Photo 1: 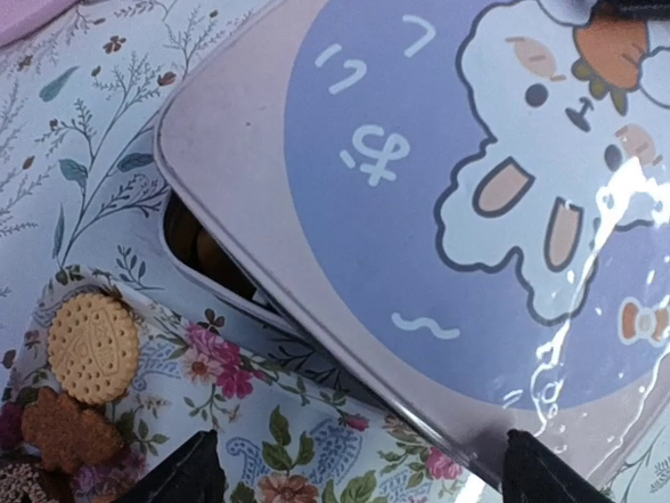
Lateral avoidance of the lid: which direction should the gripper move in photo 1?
Left.
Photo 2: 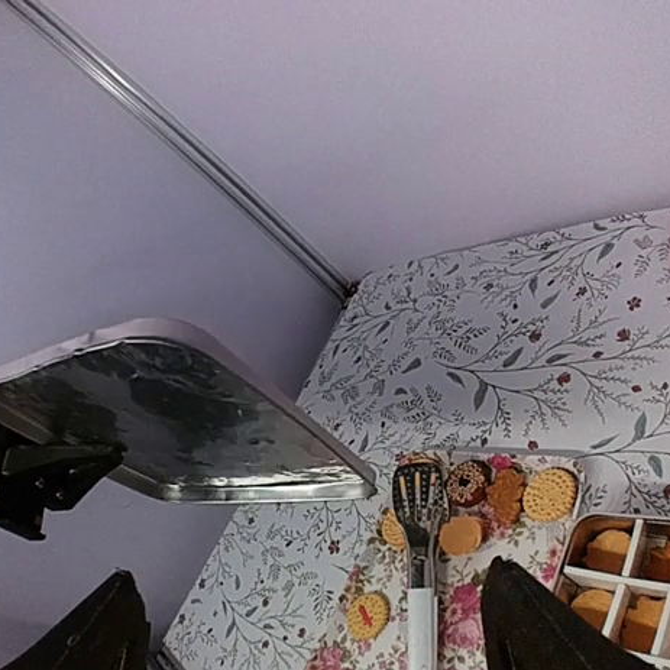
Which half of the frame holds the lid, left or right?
Left.
